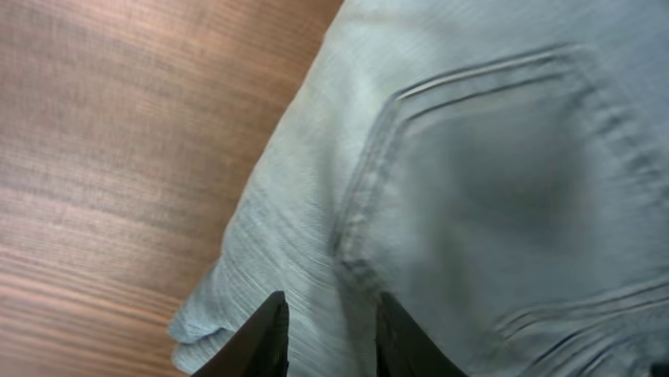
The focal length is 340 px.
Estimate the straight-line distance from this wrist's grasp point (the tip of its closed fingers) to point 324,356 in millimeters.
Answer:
114

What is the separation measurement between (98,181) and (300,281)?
0.362 ft

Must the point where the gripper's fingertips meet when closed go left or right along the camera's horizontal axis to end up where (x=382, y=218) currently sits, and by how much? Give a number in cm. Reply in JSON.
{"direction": "right", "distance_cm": 2.5}

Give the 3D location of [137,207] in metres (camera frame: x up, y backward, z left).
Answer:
(-0.009, -0.168, 0.099)

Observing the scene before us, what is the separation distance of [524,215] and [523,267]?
3.2cm

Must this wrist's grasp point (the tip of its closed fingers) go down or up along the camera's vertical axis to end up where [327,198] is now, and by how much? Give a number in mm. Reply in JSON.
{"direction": "up", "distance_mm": 29}

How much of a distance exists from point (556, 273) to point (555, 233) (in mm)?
25

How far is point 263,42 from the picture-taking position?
0.482 feet

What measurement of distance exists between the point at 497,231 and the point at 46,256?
0.775 feet

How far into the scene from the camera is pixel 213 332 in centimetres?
19.1

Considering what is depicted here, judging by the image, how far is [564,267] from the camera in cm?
19.0

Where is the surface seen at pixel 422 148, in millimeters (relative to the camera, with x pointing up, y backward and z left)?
(20, -165, -42)

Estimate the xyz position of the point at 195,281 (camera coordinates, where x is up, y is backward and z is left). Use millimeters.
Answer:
(-51, -186, 77)

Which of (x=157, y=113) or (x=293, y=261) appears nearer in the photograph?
(x=157, y=113)

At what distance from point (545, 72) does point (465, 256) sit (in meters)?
0.099

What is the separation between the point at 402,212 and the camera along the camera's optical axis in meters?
0.173

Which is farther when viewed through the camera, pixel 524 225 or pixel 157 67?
pixel 524 225

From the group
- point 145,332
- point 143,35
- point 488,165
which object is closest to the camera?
point 143,35

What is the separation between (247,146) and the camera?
6.38 inches

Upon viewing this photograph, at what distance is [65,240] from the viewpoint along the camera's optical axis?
17.1 centimetres

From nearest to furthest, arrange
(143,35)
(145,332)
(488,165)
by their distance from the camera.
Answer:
(143,35) → (488,165) → (145,332)

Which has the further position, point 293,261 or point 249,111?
point 293,261

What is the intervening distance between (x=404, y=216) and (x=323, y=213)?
41 mm

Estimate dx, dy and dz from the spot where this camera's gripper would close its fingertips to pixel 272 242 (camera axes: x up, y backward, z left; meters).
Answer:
(0.006, -0.080, 0.032)

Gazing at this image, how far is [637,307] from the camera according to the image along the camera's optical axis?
0.197 meters

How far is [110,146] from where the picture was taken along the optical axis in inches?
6.16

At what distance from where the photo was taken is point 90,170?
6.28 inches
